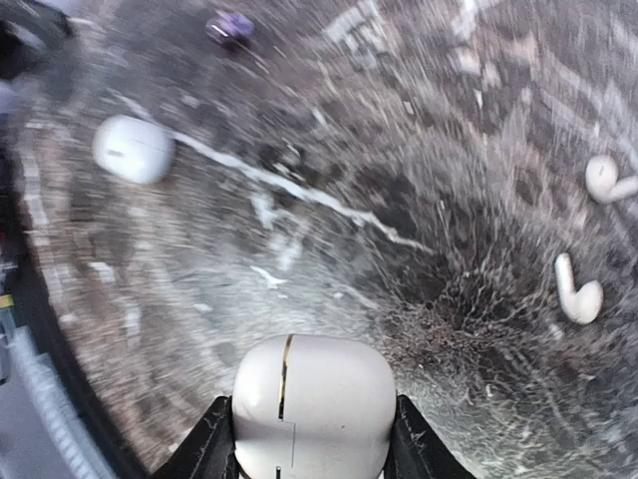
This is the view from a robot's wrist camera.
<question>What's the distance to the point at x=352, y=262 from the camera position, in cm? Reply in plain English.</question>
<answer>Depth: 15.7cm.</answer>
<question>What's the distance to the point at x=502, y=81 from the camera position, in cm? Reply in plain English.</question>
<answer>Depth: 13.6cm.</answer>
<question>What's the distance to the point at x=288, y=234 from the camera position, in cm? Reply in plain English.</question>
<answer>Depth: 16.9cm.</answer>
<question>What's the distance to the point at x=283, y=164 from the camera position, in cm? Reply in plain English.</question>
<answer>Depth: 17.3cm.</answer>
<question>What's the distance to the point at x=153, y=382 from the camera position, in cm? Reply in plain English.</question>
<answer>Depth: 19.6cm.</answer>
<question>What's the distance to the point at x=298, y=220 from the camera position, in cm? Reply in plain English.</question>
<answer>Depth: 16.8cm.</answer>
